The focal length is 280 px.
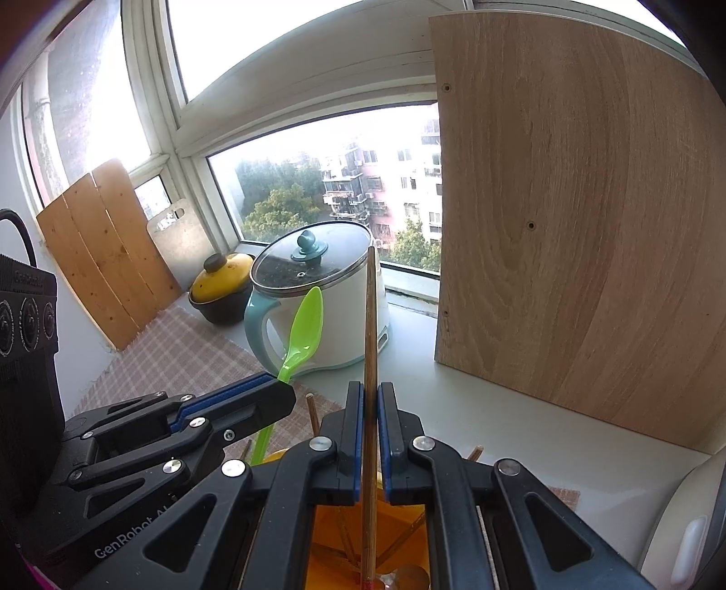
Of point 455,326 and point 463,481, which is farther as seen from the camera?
point 455,326

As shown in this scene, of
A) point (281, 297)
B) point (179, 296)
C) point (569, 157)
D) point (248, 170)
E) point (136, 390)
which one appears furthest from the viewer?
point (179, 296)

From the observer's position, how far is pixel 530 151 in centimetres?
17.2

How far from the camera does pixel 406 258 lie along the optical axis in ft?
1.59

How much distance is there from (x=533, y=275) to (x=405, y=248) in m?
0.27

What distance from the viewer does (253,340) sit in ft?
1.02

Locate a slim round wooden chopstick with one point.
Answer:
(371, 318)

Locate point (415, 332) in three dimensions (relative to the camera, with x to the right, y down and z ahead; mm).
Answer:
(76, 26, 420)

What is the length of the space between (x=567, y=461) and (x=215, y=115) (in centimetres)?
78.1

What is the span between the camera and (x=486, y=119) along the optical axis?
17.9 cm

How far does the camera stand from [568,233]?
18.8 cm

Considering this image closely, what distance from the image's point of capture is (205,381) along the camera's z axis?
41.6 cm

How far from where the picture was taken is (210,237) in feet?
2.29

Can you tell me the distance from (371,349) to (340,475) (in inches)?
2.75

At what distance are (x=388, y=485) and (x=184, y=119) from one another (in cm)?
76.6

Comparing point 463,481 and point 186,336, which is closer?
point 463,481

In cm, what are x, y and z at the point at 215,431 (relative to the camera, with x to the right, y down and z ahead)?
(-5.7, 4.4, 8.9)

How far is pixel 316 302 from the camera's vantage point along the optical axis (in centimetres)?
14.1
